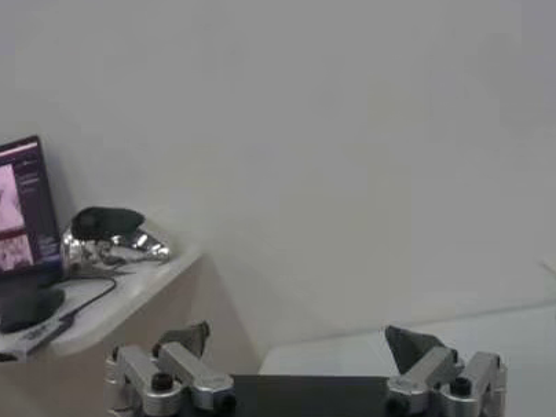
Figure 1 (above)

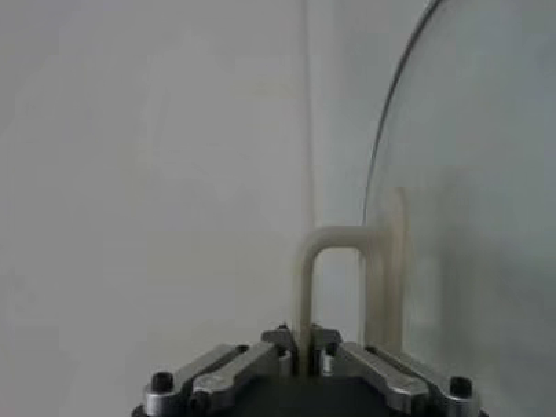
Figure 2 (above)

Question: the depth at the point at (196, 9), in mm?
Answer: From the viewpoint of this photo, the point at (196, 9) is 575 millimetres away.

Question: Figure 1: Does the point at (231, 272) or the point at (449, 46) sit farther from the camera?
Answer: Seen from the camera, of the point at (231, 272) and the point at (449, 46) the further one is the point at (231, 272).

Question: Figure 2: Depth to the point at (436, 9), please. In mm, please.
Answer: The point at (436, 9) sits 257 millimetres from the camera.

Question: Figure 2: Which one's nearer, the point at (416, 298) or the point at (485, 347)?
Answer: In the depth comparison of the point at (416, 298) and the point at (485, 347), the closer one is the point at (485, 347).

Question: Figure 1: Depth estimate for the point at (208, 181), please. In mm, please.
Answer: The point at (208, 181) appears at a camera distance of 800 millimetres.

